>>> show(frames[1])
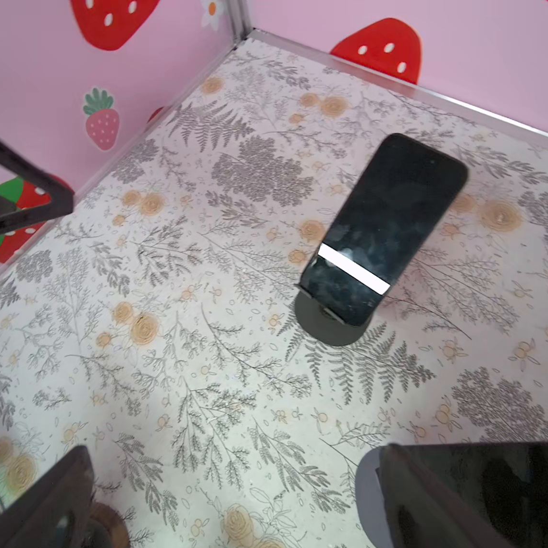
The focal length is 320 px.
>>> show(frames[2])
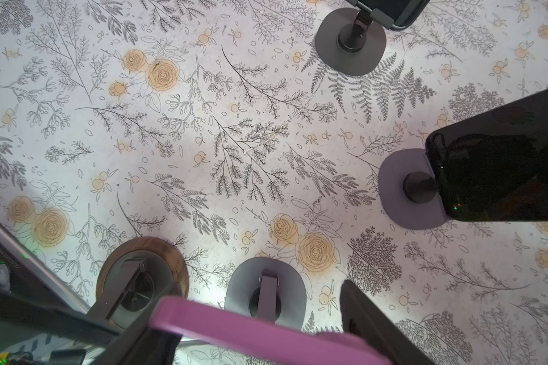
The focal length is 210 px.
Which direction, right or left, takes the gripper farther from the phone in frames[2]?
left
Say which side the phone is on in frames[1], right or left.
right
